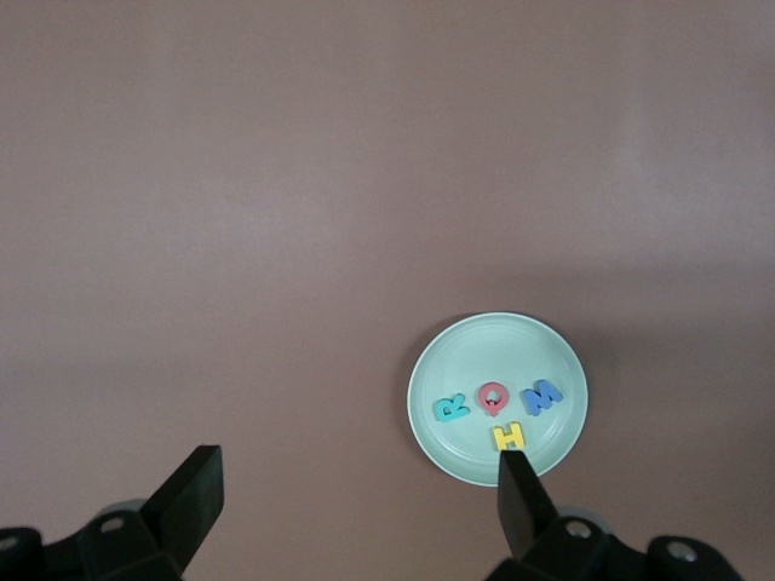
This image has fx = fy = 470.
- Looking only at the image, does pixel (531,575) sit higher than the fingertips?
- No.
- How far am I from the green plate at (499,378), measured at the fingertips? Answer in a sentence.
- The separation between the fingertips and the green plate at (499,378) measures 39.7 cm.
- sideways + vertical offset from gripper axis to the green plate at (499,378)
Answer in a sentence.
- The sideways and vertical offset from the gripper's axis to the green plate at (499,378) is 13.3 cm to the right and 6.5 cm down.
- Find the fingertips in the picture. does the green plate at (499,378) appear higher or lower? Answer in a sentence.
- In the picture, the green plate at (499,378) appears higher than the fingertips.
